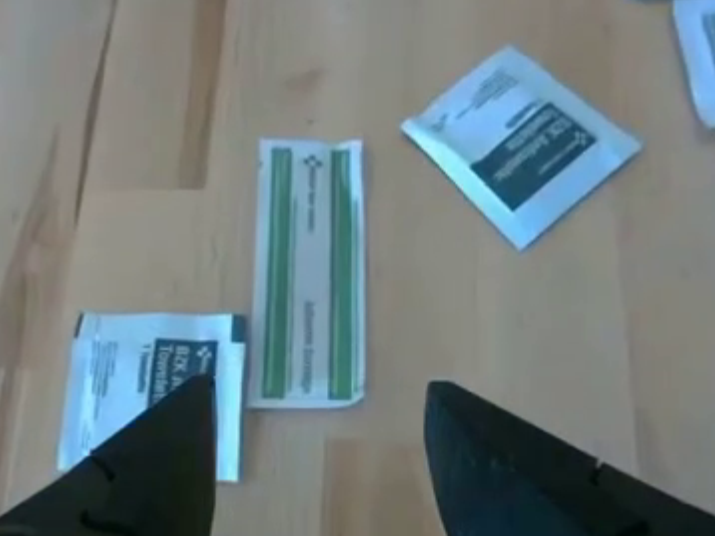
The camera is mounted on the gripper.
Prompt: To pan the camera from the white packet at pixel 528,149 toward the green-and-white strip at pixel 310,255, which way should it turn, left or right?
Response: Left

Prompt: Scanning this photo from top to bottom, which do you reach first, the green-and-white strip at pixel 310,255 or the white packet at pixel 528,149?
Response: The white packet

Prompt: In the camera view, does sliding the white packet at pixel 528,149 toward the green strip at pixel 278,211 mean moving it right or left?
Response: Left

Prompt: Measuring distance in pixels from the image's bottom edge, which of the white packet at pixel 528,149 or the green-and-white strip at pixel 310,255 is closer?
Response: The green-and-white strip

